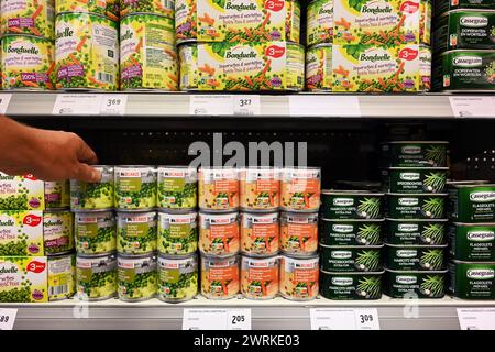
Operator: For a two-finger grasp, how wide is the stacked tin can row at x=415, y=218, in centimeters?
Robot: That'd be about 9.7 centimeters.
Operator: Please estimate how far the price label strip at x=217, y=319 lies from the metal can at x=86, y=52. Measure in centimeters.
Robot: It comes to 45.7 centimeters.
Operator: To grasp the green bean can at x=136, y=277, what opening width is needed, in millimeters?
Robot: Just about 64 millimeters.
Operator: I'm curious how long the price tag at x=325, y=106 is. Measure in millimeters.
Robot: It's 107 millimeters long.
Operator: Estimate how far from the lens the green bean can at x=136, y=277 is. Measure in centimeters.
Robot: Around 73.5 centimeters.
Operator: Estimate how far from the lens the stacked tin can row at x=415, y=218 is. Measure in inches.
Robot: Close to 29.7 inches.
